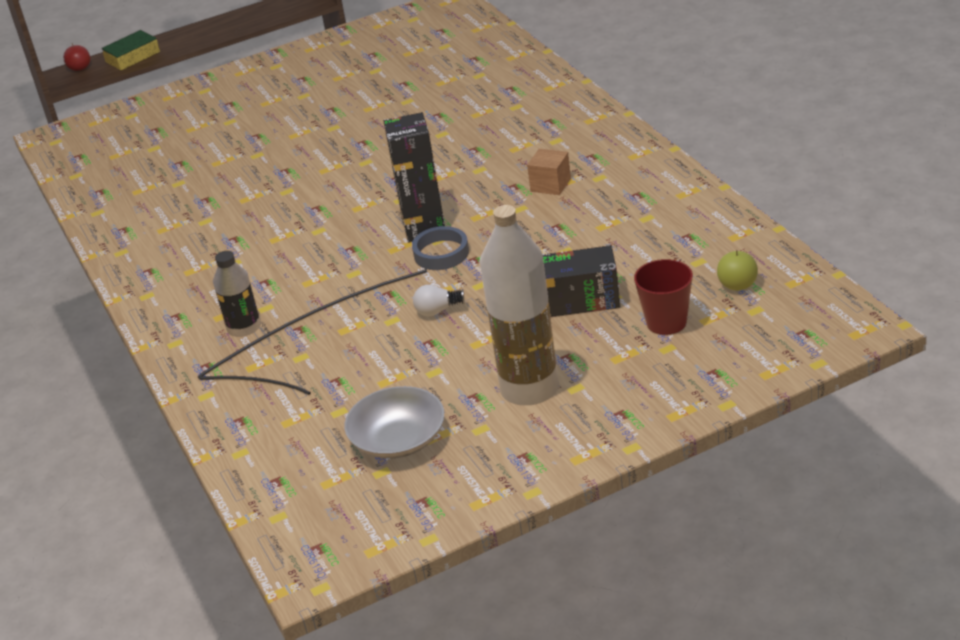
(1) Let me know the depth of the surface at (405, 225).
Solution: 2.63 metres
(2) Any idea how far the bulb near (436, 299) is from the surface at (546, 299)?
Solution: 0.30 metres
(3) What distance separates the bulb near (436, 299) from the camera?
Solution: 2.45 metres
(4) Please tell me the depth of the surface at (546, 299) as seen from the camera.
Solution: 2.20 metres
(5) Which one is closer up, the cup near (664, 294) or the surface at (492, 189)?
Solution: the cup near (664, 294)
